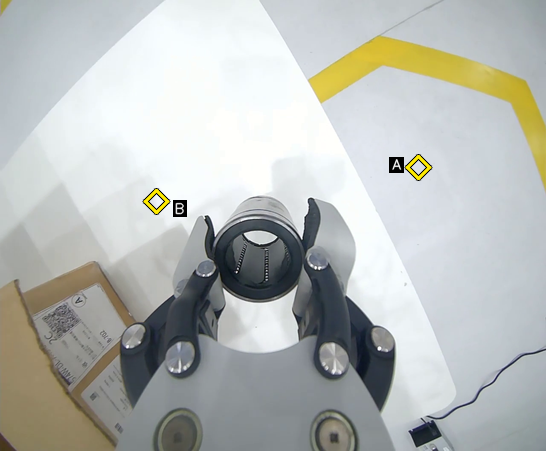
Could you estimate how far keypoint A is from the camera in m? Roughly 0.722 m from the viewpoint.
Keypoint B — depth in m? About 0.231 m.
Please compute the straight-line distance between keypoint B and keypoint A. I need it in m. ~0.865 m
